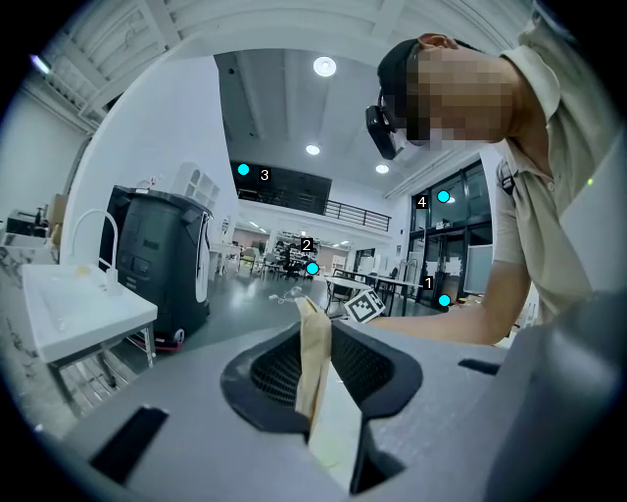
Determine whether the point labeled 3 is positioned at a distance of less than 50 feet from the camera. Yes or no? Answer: yes
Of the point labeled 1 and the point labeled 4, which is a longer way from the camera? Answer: the point labeled 4
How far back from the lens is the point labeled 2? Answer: 20.7 feet
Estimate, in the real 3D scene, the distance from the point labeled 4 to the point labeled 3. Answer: 29.2 feet
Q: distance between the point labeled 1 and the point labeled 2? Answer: 16.4 feet
